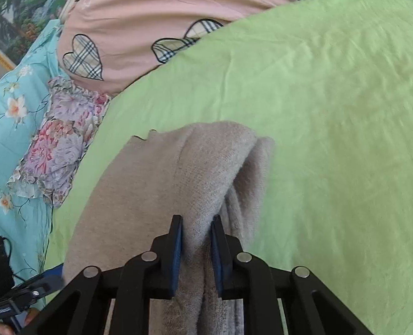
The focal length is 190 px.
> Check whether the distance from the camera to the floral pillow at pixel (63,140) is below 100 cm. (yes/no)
Yes
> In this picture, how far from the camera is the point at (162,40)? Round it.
~39 cm
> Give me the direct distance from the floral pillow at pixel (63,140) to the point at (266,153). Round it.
~63 cm
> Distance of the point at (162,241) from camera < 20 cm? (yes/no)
Yes
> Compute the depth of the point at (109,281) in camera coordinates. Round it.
~6 cm
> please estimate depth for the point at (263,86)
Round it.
~24 cm
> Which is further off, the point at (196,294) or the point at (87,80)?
The point at (87,80)
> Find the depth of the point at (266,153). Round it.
~18 cm
